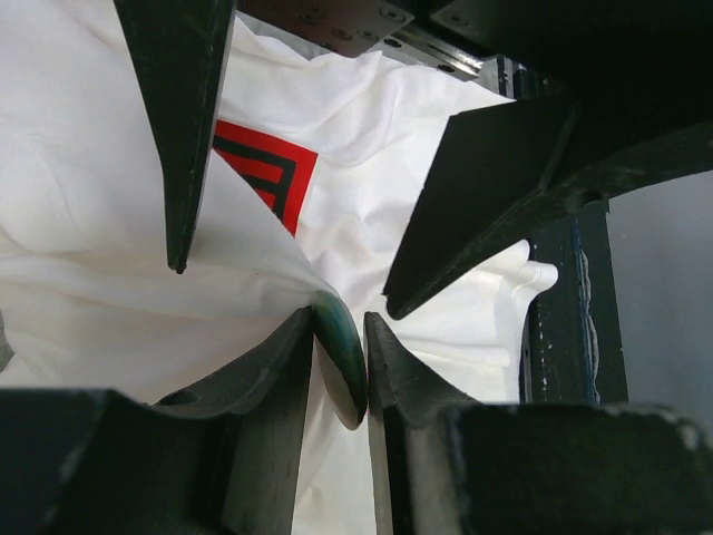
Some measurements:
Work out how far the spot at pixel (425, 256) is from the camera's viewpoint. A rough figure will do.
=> approx. 0.15 metres
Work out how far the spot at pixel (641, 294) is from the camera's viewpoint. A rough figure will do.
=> approx. 0.47 metres
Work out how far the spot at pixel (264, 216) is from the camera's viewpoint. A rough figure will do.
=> approx. 0.15 metres
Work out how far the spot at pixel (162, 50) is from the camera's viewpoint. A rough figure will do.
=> approx. 0.08 metres
